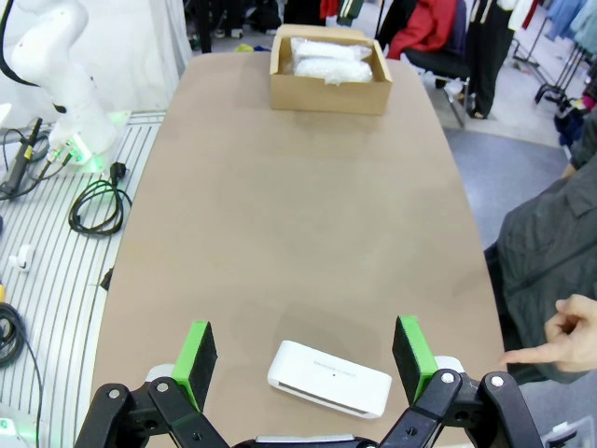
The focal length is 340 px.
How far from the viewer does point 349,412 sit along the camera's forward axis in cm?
36.6

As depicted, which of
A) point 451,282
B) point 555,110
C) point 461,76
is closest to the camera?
point 451,282

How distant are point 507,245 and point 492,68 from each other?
6.417 ft

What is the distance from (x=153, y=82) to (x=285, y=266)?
168.3 cm

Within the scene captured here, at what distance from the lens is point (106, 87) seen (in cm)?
160.7

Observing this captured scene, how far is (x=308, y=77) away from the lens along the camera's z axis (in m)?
0.609

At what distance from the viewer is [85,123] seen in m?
0.683

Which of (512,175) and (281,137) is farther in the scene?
(512,175)

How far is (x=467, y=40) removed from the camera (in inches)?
73.36

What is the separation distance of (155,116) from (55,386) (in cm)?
73.3

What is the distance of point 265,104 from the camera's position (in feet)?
2.264

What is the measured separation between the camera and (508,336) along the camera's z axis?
0.640m

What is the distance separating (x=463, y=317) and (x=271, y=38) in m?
2.703

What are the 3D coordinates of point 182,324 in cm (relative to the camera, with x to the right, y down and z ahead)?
(-16.0, 12.7, 43.6)

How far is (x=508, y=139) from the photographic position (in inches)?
82.86

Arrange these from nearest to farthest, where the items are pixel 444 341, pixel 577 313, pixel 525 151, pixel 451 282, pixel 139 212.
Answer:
pixel 577 313
pixel 444 341
pixel 451 282
pixel 139 212
pixel 525 151

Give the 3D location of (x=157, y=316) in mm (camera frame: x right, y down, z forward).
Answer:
(-200, 119, 440)

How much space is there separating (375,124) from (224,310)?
47.3cm

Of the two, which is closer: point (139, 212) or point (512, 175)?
point (139, 212)

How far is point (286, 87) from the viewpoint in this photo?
24.77 inches

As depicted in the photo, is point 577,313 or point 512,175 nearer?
point 577,313

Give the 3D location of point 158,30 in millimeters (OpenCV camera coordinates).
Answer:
(-744, -1060, 1463)

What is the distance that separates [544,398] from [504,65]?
316.3cm
